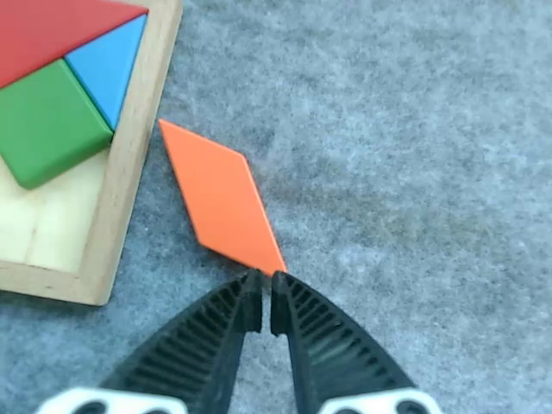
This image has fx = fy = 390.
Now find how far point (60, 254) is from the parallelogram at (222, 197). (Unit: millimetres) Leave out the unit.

59

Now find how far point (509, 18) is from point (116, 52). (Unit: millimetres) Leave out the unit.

169

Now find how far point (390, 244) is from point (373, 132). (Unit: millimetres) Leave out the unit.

45

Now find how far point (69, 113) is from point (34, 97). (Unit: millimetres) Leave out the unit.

14

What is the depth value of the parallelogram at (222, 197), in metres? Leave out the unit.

0.135

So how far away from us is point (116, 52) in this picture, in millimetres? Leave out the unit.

145

